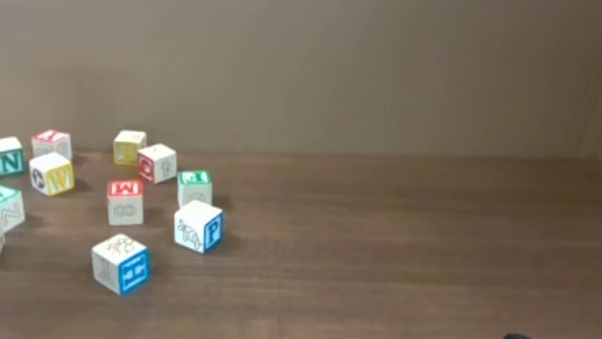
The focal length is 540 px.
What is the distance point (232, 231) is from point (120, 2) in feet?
0.900

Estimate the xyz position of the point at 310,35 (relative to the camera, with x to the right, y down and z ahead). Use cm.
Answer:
(0.8, -15.0, 59.9)

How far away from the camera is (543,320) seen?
41.9 cm

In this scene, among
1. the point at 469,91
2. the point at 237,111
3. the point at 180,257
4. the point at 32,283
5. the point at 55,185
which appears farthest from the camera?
the point at 469,91

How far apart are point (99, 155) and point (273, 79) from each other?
0.220 m

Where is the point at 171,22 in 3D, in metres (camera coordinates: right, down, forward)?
(-0.141, -0.160, 0.565)

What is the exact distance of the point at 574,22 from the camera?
0.648 m

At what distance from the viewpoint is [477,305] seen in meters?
0.426

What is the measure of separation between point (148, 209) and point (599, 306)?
1.263 feet

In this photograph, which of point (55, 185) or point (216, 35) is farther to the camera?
point (216, 35)

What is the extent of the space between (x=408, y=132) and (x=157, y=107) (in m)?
0.305

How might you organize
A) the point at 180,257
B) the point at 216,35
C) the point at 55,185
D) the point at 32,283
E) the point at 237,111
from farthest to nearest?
the point at 237,111 → the point at 216,35 → the point at 55,185 → the point at 180,257 → the point at 32,283

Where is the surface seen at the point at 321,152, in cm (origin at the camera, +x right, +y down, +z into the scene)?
(2.3, -2.1, 66.1)

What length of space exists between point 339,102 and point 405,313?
29.8 cm

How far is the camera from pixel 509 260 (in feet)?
1.597

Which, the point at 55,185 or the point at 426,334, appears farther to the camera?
the point at 55,185

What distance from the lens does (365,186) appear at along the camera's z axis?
1.933ft

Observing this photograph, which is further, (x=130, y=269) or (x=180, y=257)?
(x=180, y=257)

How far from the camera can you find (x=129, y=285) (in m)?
0.387

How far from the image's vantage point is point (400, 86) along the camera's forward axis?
0.644 m

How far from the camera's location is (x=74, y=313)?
36.2 centimetres

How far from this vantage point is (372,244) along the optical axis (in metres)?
0.487

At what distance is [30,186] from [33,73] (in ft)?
0.441
